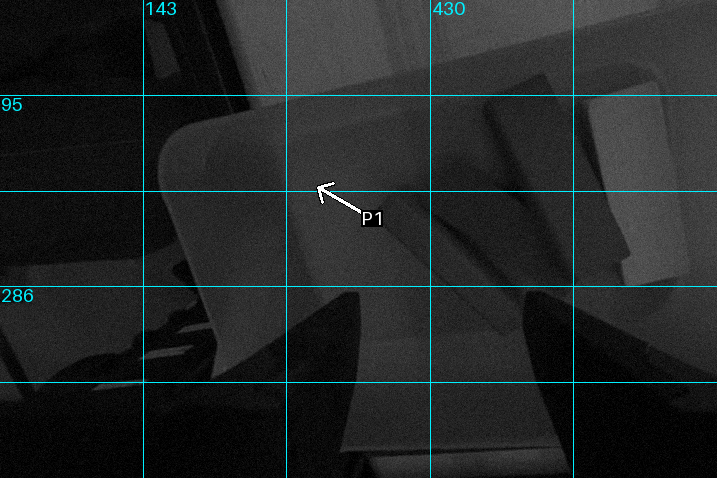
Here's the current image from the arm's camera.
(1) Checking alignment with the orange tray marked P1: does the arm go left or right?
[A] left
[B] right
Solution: [A]
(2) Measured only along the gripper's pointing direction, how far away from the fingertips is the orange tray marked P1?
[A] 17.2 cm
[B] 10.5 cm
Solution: [B]
